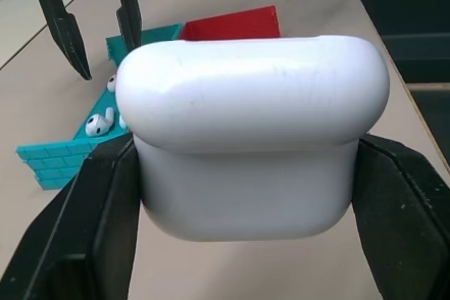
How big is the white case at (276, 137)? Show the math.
Actual size ≈ 4.5 cm
Endpoints: (134, 143), (362, 135)
Apparent size = √((362 − 134)² + (143 − 135)²) = 228 px
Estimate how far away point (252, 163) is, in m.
0.083
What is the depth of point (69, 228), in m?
0.065
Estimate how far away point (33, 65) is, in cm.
42.3
